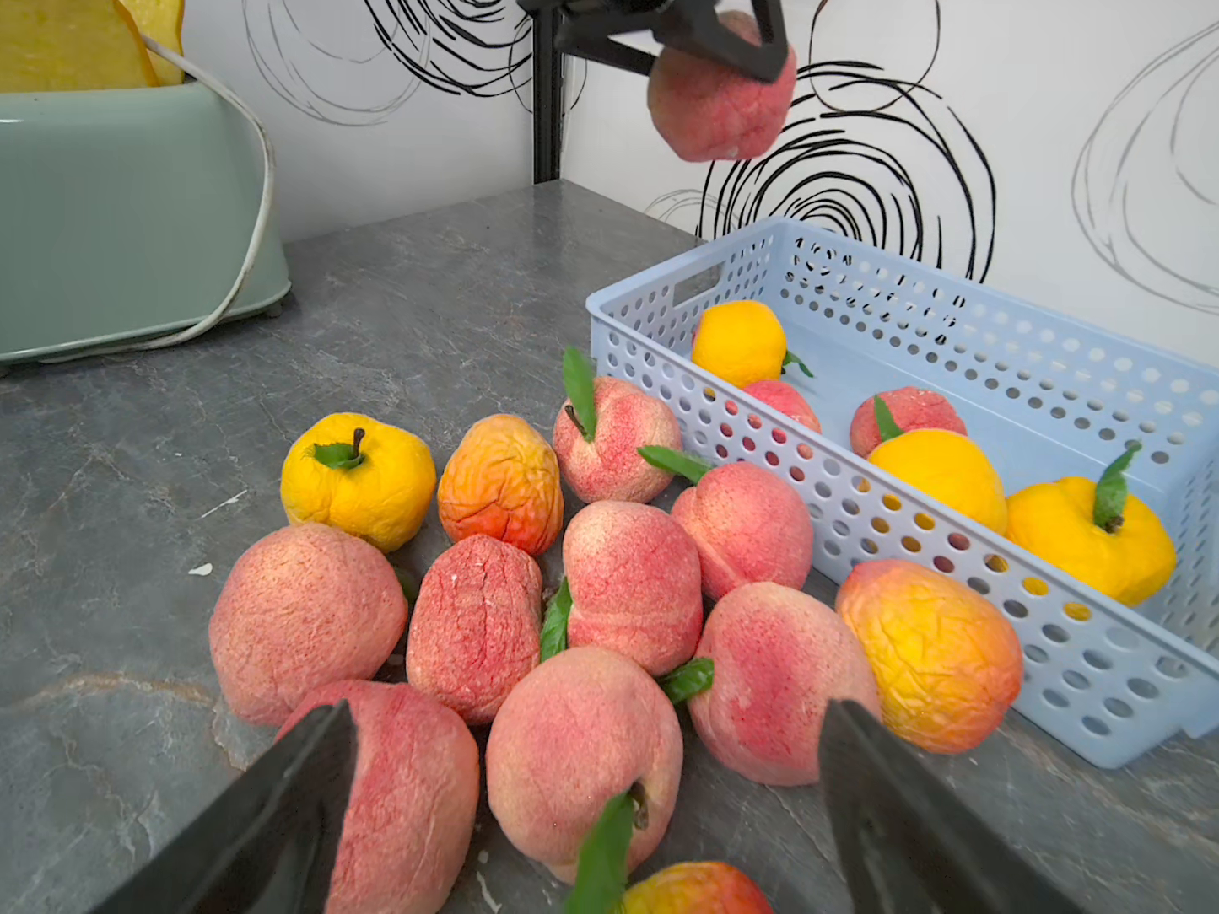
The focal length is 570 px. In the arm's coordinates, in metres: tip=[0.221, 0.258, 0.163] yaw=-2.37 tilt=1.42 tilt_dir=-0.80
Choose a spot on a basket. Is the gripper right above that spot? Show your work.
Basket: at (1108, 672)
Spot straight below the gripper: below the image
Gap right in the image ≈ 0.208 m
Gap up in the image ≈ 0.080 m
Image right, in the arm's axes = (cos(yaw), sin(yaw)) = (cos(-2.37), sin(-2.37)) = (-0.717, -0.697)
Image up, in the arm's axes = (-sin(yaw), cos(yaw)) = (0.697, -0.717)
Move = gap right · image right + gap up · image up = 0.208 · (-0.717, -0.697) + 0.080 · (0.697, -0.717) = (-0.093, -0.202) m
Target = tip + move = (0.221, 0.258) + (-0.093, -0.202) = (0.128, 0.056) m
Distance to move = √((-0.093)² + (-0.202)²) = 0.222 m
Lined up (within 0.02 m)? 0.222 ≥ 0.02, so no
